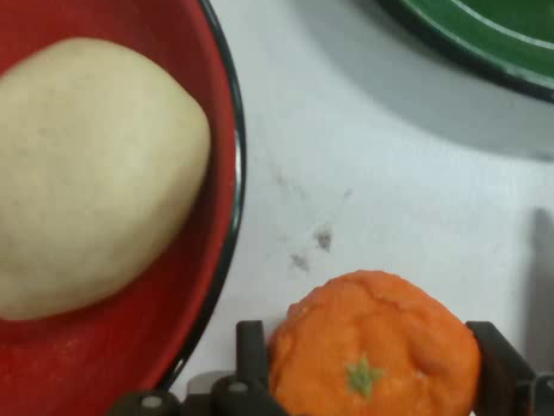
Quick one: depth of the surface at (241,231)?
Approximately 25.5 cm.
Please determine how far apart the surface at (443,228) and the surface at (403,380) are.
11.0 cm
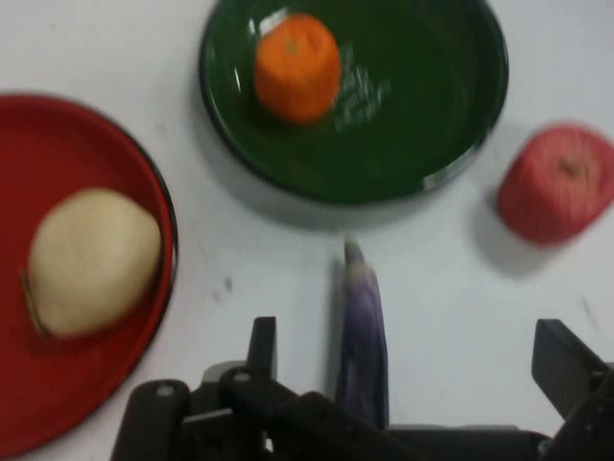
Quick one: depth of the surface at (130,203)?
Approximately 36.7 cm.
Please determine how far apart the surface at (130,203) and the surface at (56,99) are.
10.8 cm
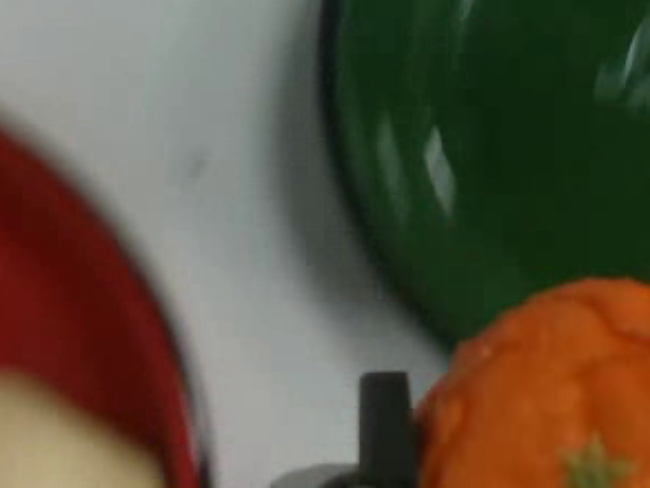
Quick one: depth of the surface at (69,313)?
Approximately 33.6 cm.
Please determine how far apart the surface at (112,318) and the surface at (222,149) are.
6.1 cm
